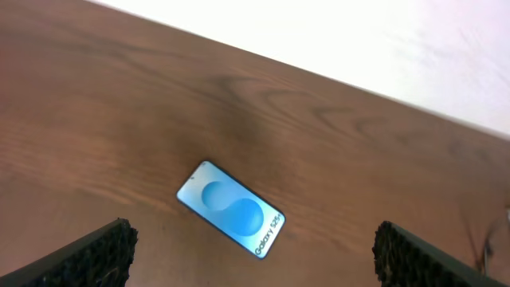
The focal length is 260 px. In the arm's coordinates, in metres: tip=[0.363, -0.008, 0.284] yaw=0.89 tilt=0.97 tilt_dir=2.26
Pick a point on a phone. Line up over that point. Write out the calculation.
Phone: pixel (229, 206)
Going straight down, the gripper lands at: (192, 267)
Gap right in the picture ≈ 0.043 m
Gap up in the picture ≈ 0.085 m
Picture right, in the arm's axes = (cos(yaw), sin(yaw)) = (cos(0.89), sin(0.89)) = (0.629, 0.777)
Picture up, in the arm's axes = (-sin(yaw), cos(yaw)) = (-0.777, 0.629)
Move = gap right × picture right + gap up × picture up = 0.043 × (0.629, 0.777) + 0.085 × (-0.777, 0.629) = (-0.039, 0.087) m
New position = tip + move = (0.363, -0.008) + (-0.039, 0.087) = (0.324, 0.079) m
Length of the move = √((-0.039)² + 0.087²) = 0.095 m
Lined up before the move (within 0.02 m)? 0.095 ≥ 0.02, so no
